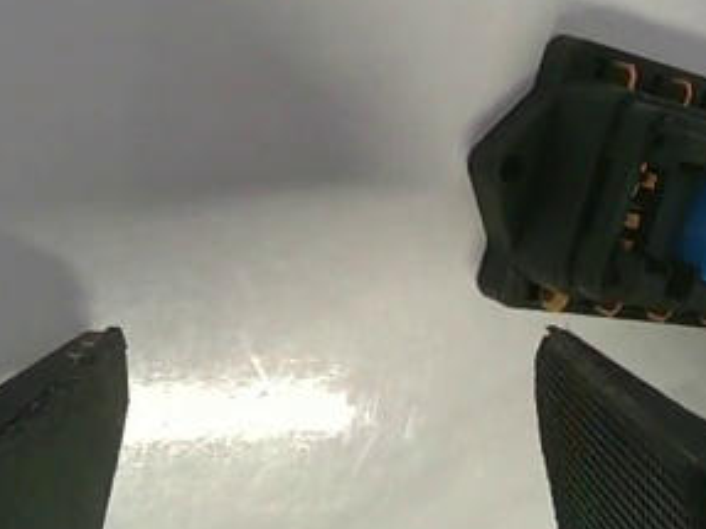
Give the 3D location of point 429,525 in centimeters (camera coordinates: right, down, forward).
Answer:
(1.6, 5.5, 20.7)

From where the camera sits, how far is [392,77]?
0.549ft

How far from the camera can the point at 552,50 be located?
0.180 meters

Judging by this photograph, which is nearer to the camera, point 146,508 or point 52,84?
point 52,84

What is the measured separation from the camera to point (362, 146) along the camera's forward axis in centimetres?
16.9

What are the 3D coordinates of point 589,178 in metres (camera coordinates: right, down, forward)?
(0.041, -0.015, 0.168)

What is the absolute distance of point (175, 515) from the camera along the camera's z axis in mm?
175

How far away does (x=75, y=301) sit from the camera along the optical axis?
0.498 feet

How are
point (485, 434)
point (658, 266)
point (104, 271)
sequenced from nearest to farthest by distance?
point (104, 271) → point (658, 266) → point (485, 434)

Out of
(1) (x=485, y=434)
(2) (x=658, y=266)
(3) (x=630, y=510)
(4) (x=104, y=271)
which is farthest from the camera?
(1) (x=485, y=434)

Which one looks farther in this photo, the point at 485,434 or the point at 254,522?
the point at 485,434

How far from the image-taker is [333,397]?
18.4 cm

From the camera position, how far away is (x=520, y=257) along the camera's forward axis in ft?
0.595

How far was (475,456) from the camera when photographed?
8.17 inches

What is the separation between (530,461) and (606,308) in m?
0.042

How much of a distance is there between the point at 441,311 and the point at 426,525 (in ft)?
0.161

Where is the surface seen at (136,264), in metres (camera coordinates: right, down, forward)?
(-0.035, 0.000, 0.155)

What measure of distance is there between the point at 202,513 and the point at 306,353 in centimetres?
3.5

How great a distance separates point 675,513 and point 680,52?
131 mm

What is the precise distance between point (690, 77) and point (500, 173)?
0.046 m

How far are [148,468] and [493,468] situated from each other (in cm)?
7.9

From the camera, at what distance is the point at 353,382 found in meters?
0.185

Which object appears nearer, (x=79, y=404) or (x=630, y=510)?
(x=630, y=510)
